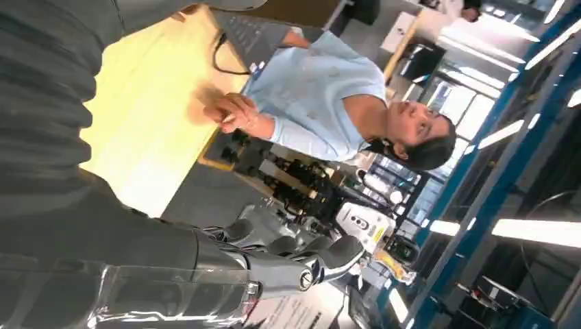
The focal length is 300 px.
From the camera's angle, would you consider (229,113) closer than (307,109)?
Yes

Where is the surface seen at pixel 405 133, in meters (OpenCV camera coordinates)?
(0.341, -0.098, 0.881)

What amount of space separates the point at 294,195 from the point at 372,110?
4.811ft

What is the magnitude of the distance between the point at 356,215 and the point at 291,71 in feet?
4.383

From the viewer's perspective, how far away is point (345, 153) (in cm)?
100.3

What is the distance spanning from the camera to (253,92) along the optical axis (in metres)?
1.023

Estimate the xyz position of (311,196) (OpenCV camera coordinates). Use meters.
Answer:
(0.159, 0.229, 2.304)

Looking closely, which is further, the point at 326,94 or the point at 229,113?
the point at 326,94

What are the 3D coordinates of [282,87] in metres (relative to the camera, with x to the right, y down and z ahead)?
(-0.028, -0.272, 1.016)

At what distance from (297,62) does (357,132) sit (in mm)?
321

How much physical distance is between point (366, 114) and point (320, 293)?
7470 millimetres

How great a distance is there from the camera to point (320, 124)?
3.224ft

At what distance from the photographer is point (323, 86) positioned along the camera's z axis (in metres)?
1.001

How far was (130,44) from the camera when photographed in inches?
15.69

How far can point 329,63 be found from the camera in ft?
3.315

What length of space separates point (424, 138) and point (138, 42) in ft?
2.516

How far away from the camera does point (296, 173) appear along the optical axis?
2.398m

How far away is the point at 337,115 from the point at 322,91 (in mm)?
98

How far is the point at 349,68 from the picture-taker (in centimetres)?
100.7

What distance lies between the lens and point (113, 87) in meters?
0.412
